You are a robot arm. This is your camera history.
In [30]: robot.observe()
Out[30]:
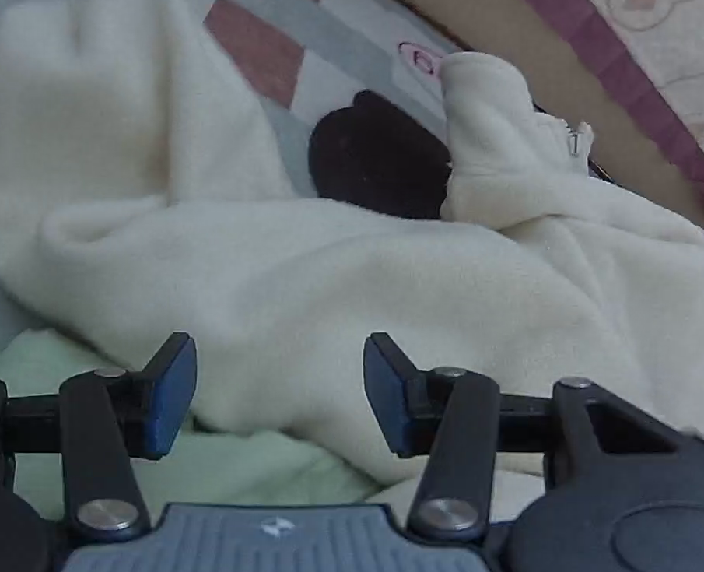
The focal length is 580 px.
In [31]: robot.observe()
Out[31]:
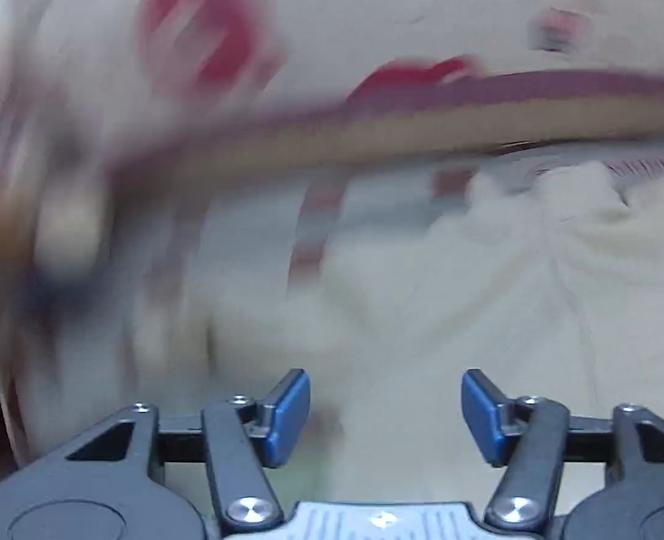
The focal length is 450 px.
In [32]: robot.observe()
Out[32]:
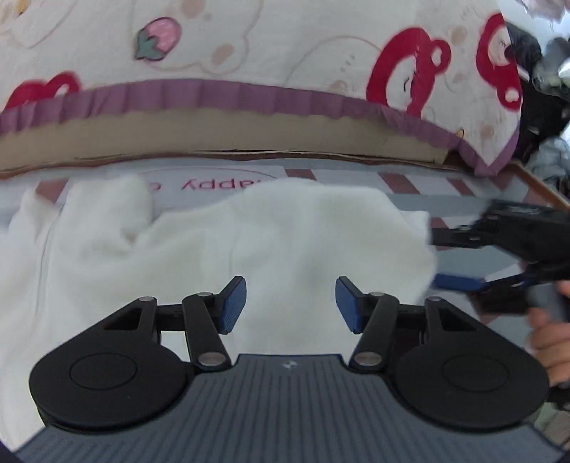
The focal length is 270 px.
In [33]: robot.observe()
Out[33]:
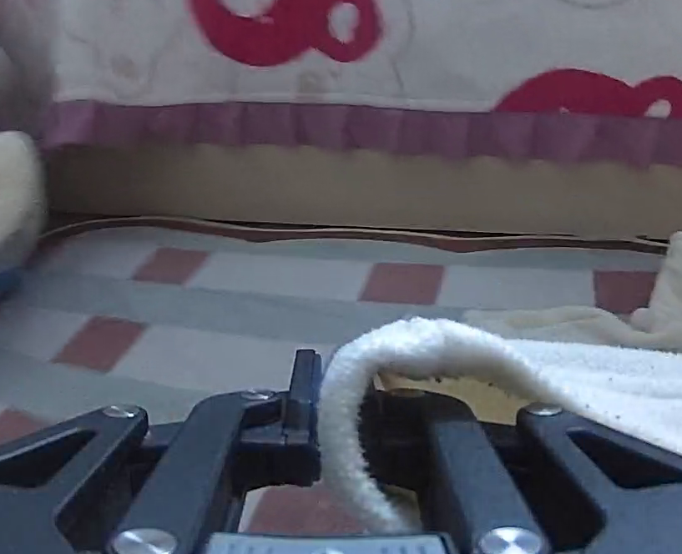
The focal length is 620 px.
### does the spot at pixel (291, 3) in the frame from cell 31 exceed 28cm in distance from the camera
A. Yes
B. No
A

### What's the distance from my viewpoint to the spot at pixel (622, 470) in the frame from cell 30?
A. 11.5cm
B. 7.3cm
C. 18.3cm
B

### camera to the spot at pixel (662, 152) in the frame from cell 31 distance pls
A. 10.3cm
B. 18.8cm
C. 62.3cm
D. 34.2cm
C

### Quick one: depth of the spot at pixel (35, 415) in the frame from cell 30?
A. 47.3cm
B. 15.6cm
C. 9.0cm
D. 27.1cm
C

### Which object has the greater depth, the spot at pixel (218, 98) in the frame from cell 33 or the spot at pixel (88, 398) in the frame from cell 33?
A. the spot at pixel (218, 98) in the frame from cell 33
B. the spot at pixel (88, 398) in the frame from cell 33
A

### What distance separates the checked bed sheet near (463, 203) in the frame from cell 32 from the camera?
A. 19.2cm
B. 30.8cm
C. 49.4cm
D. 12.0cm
C

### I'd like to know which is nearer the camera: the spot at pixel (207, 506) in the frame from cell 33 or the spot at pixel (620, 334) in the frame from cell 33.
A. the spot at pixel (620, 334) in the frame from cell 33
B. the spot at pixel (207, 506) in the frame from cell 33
B

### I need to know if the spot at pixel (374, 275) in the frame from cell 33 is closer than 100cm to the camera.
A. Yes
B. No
A

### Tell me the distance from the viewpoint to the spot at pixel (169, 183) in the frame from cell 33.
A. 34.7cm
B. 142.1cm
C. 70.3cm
C

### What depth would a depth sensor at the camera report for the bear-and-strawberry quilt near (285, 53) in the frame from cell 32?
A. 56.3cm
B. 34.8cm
B

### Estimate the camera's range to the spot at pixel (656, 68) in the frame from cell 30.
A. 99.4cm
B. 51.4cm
B

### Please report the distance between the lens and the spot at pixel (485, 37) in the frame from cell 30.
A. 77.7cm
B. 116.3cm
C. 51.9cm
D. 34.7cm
C

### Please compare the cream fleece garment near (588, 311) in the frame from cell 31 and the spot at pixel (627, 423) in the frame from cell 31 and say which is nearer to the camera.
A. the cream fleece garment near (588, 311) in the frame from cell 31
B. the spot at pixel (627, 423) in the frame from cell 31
B

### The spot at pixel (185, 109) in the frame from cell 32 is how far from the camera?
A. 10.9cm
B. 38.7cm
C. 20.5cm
B

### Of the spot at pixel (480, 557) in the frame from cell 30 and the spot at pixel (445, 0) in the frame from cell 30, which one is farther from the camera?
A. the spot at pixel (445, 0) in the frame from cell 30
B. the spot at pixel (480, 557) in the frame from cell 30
A

